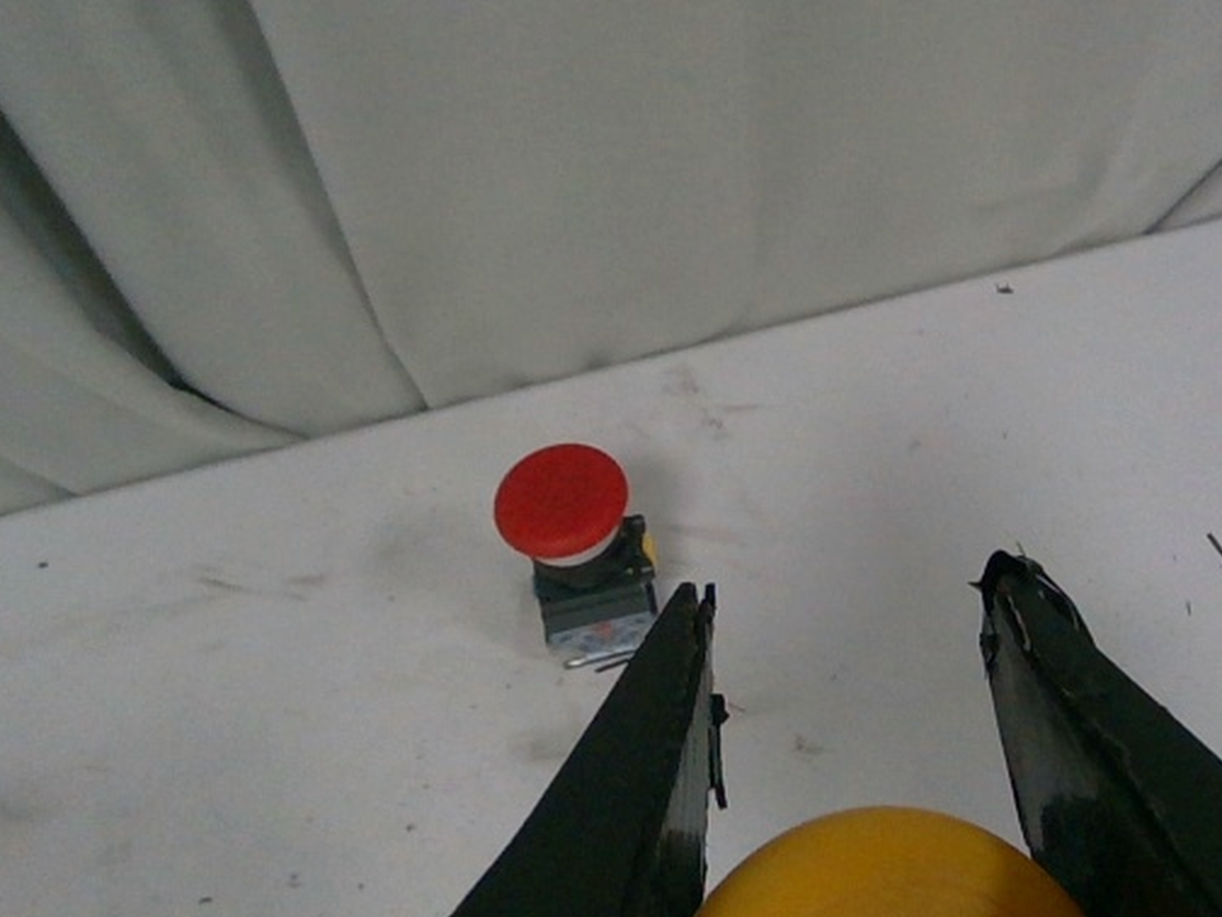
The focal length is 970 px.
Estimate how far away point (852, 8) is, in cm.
28.3
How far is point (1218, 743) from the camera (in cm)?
28.5
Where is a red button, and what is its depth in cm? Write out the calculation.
Location: (563, 493)
Edge pixels: (495, 503), (626, 503)
Apparent size = 626 − 495 = 131 px
Actual size ≈ 3.6 cm
Depth = focal length × actual size ÷ apparent size = 970 × 3.6 ÷ 131 = 26.7 cm
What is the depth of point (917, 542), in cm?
33.7
